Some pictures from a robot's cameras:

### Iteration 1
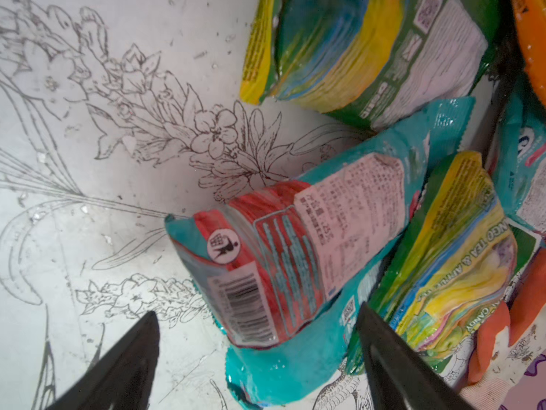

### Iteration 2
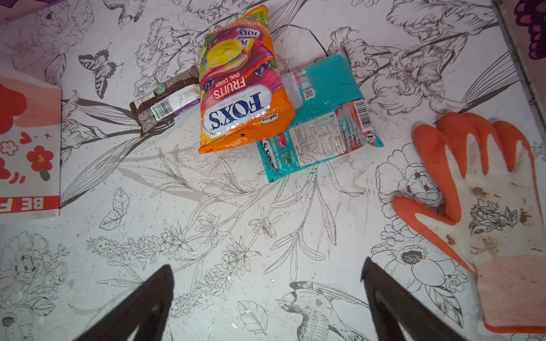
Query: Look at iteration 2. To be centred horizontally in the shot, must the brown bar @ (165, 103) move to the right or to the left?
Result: right
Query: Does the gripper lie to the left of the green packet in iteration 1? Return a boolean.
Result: True
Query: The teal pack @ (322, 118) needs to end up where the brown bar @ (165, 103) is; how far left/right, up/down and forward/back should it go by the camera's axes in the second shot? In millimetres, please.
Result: left: 218; up: 32; forward: 49
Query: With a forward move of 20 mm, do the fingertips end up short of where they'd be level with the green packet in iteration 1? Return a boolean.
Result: True
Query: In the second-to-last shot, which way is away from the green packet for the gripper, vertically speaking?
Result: down
